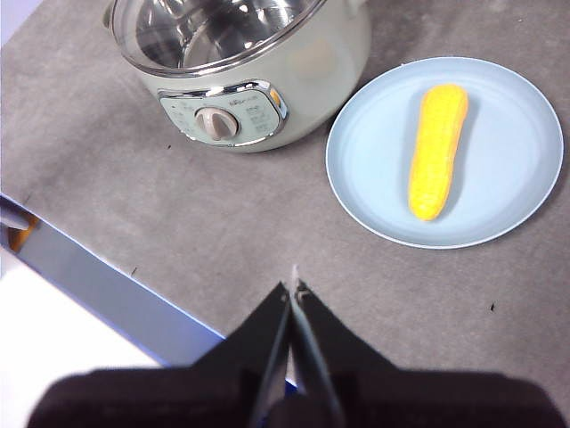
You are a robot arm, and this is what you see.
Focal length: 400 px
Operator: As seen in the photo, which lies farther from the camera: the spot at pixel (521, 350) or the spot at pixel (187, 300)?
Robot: the spot at pixel (187, 300)
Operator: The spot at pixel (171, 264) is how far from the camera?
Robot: around 42.4 cm
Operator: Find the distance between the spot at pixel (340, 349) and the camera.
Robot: around 8.7 cm
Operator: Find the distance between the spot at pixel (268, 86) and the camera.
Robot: around 34.3 cm
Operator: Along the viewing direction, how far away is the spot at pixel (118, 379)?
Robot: around 5.5 cm
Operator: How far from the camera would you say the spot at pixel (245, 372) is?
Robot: around 6.1 cm
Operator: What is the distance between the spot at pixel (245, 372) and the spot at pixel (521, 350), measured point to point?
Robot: around 30.7 cm
